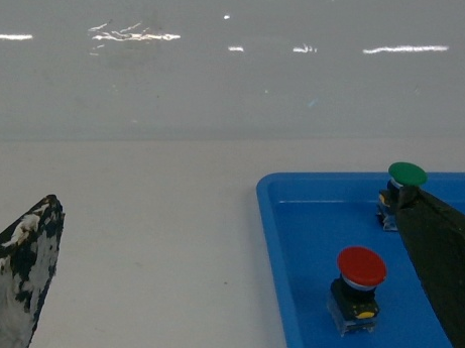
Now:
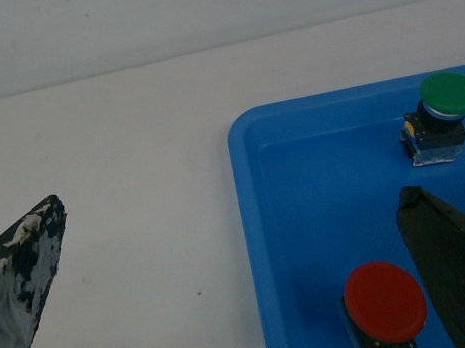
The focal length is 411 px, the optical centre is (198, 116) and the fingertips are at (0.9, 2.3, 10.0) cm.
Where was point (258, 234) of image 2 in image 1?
[278, 243]
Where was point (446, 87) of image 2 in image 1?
[406, 168]
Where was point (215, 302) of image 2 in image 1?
[238, 289]
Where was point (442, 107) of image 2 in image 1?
[403, 180]
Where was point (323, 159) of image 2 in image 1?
[321, 217]
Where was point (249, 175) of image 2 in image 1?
[272, 209]
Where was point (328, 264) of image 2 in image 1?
[321, 278]
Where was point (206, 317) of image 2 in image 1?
[230, 297]
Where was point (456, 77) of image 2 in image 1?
[411, 165]
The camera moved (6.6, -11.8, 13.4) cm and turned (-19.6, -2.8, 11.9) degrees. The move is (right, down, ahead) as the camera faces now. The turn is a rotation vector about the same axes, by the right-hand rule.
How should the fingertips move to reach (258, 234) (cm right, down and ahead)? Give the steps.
Same point in image 1: (278, 243)
Lens distortion: small
Without the rotation = (278, 243) rotated by (19.6, 2.8, -11.9) degrees = (305, 80)
Shift in y = 80 - 234 = -154 px
Pixels from centre = 80 - 116 = -36 px
Depth = (focal length × move down - pixels from centre × move ahead) / shift = (411 × (-11.8) - (-36) × 13.4) / (-154) = (-4849.8 - (-482.4)) / (-154) = -4367.4 / (-154) = 28.4 cm
Right of the camera = (x - centre x) × depth / focal length = (258 - 198) × 28.4 / 411 = 4.1 cm
Down from the camera = (y - centre y) × depth / focal length = (234 - 116) × 28.4 / 411 = 8.2 cm
From the fingertips = (right, down, depth) - fingertips = (4.1, 8.2, 28.4) - (0.9, 2.3, 10.0) = (3.2, 5.9, 18.4) cm
Is that point where the fingertips would close? no
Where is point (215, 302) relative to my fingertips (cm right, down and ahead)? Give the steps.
Same point in image 1: (238, 289)
Lens distortion: small
Without the rotation = (238, 289) rotated by (19.6, 2.8, -11.9) degrees = (273, 128)
Shift in y = 128 - 302 = -174 px
Pixels from centre = 128 - 116 = 12 px
Depth = (focal length × move down - pixels from centre × move ahead) / shift = (411 × (-11.8) - 12 × 13.4) / (-174) = (-4849.8 - 160.8) / (-174) = -5010.6 / (-174) = 28.8 cm
Right of the camera = (x - centre x) × depth / focal length = (215 - 198) × 28.8 / 411 = 1.2 cm
Down from the camera = (y - centre y) × depth / focal length = (302 - 116) × 28.8 / 411 = 13.0 cm
From the fingertips = (right, down, depth) - fingertips = (1.2, 13.0, 28.8) - (0.9, 2.3, 10.0) = (0.3, 10.7, 18.8) cm
Is that point where the fingertips would close? no
